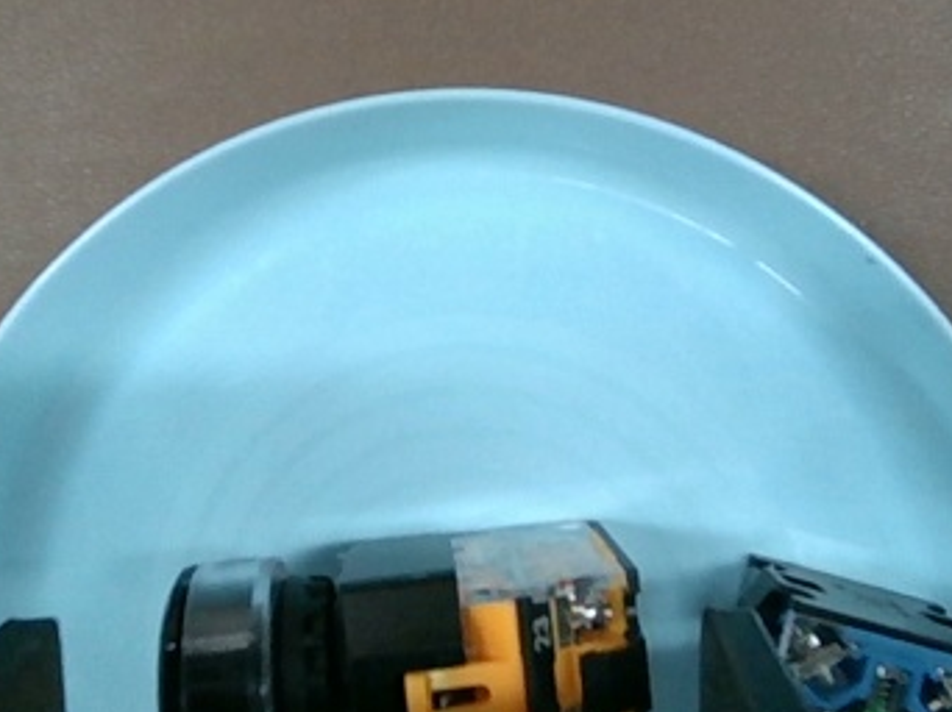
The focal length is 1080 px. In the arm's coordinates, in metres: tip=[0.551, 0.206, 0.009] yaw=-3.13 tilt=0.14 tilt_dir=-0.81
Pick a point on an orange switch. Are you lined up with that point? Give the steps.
Orange switch: pixel (421, 668)
Where the gripper would land: (389, 636)
Offset right in the picture ≈ 0.008 m
Offset up in the picture ≈ 0.003 m
Picture right, in the arm's axes = (cos(yaw), sin(yaw)) = (cos(-3.13), sin(-3.13)) = (-1.000, -0.012)
Picture up, in the arm's axes = (-sin(yaw), cos(yaw)) = (0.012, -1.000)
Move = offset right × picture right + offset up × picture up = 0.008 × (-1.000, -0.012) + 0.003 × (0.012, -1.000) = (-0.008, -0.003) m
New position = tip + move = (0.551, 0.206) + (-0.008, -0.003) = (0.543, 0.203) m
Distance to move = √((-0.008)² + (-0.003)²) = 0.009 m
Lined up (within 0.02 m)? 0.009 < 0.02, so yes
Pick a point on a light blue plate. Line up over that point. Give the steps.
Light blue plate: pixel (477, 273)
Where the gripper would land: (389, 636)
Offset right in the picture ≈ 0.014 m
Offset up in the picture ≈ 0.055 m
Picture right, in the arm's axes = (cos(yaw), sin(yaw)) = (cos(-3.13), sin(-3.13)) = (-1.000, -0.012)
Picture up, in the arm's axes = (-sin(yaw), cos(yaw)) = (0.012, -1.000)
Move = offset right × picture right + offset up × picture up = 0.014 × (-1.000, -0.012) + 0.055 × (0.012, -1.000) = (-0.013, -0.055) m
New position = tip + move = (0.551, 0.206) + (-0.013, -0.055) = (0.538, 0.151) m
Distance to move = √((-0.013)² + (-0.055)²) = 0.057 m
Lined up before the move (within 0.02 m)? 0.057 ≥ 0.02, so no
